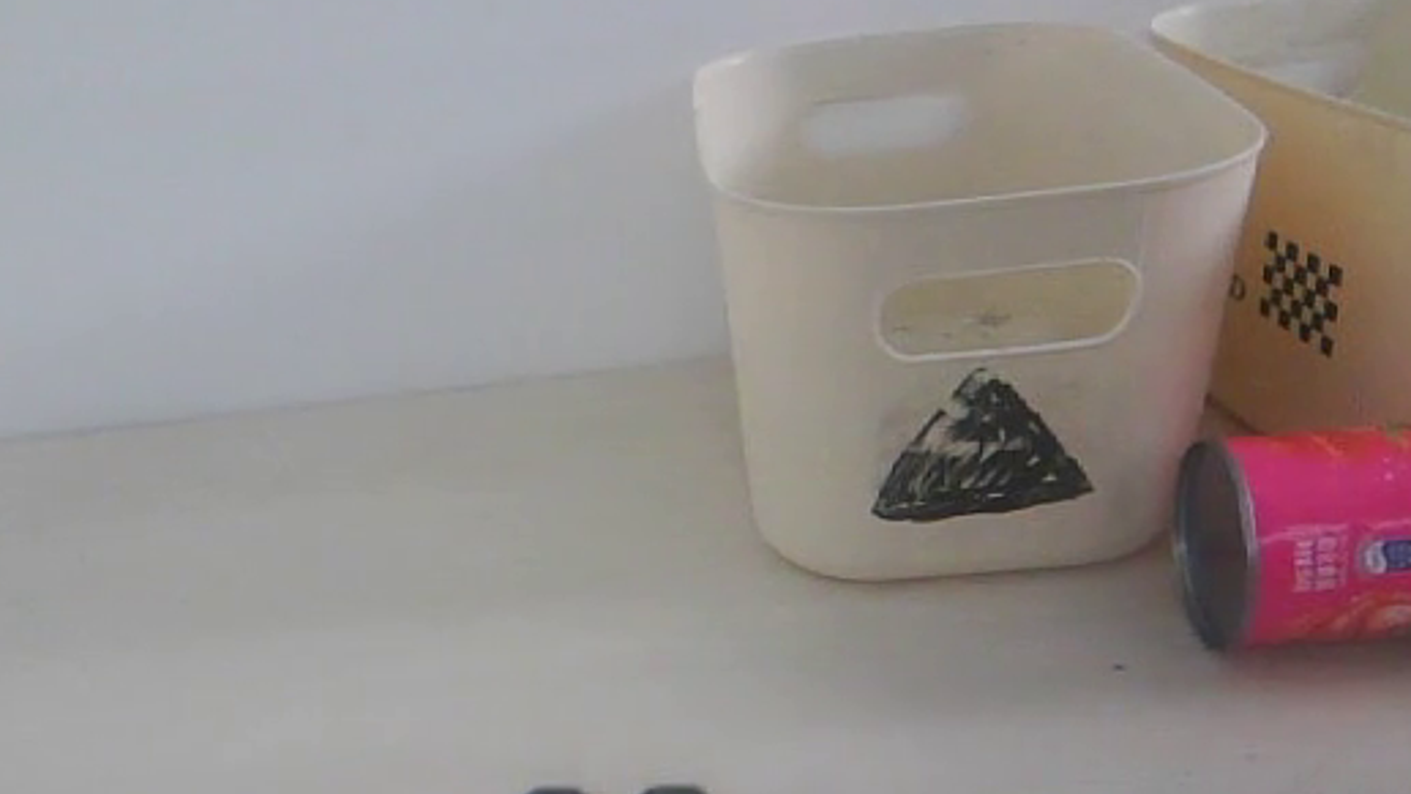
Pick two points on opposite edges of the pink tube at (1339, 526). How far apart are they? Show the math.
True span: about 5.9 cm
Opposite edges: (1333, 432), (1347, 639)
Span in the image = sqrt((1347 - 1333)^2 + (639 - 432)^2) = 207 px
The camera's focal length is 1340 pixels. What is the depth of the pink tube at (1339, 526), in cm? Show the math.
Distance = focal length * true span / span in the image = 1340 * 5.9 / 207 = 38.2 cm
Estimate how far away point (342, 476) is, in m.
0.60
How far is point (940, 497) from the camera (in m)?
0.45
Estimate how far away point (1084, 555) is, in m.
0.46
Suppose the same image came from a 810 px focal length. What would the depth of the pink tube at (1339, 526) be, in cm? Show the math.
Distance = focal length * true span / span in the image = 810 * 5.9 / 207 = 23.1 cm
